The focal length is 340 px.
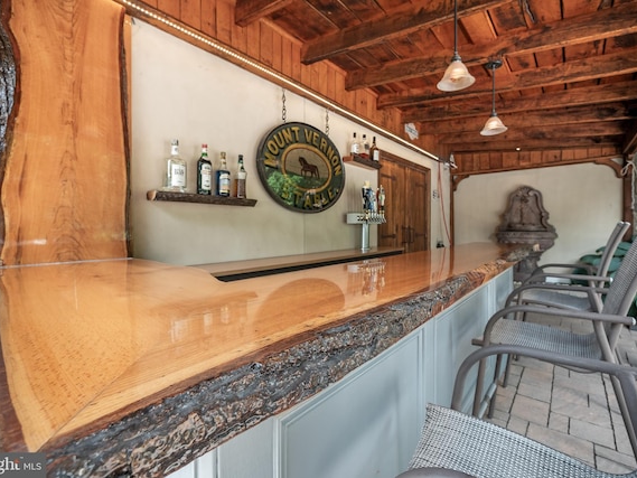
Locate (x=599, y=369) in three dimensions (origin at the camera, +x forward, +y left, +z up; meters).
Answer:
(0.79, -0.68, -0.32)

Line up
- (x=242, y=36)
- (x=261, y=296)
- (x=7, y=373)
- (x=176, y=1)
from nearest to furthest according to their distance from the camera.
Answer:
(x=7, y=373) → (x=261, y=296) → (x=176, y=1) → (x=242, y=36)

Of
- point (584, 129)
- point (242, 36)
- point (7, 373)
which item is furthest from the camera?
point (584, 129)

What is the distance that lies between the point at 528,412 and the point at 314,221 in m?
2.00

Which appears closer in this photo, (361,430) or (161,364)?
(161,364)

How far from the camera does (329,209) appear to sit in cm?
310

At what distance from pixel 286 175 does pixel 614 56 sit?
9.32ft

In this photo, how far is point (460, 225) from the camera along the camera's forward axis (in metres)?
6.11

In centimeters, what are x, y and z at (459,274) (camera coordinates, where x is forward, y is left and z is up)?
(102, -43, -11)

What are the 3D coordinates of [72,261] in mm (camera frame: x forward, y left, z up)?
(1442, 1034, -94)

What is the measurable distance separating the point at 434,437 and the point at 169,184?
67.1 inches

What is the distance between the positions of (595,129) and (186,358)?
5.81 meters

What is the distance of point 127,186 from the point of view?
5.43ft

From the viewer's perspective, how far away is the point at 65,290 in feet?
2.68

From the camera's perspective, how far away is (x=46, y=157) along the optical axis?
4.58ft

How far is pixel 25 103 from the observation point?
1343 mm

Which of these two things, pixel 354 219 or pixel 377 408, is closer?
pixel 377 408

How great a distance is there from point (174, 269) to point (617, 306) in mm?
1682

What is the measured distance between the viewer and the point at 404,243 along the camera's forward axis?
4405mm

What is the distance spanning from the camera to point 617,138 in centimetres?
474

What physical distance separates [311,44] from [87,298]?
8.46 feet

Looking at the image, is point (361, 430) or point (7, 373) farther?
point (361, 430)

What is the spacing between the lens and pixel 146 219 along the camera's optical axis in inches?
71.4
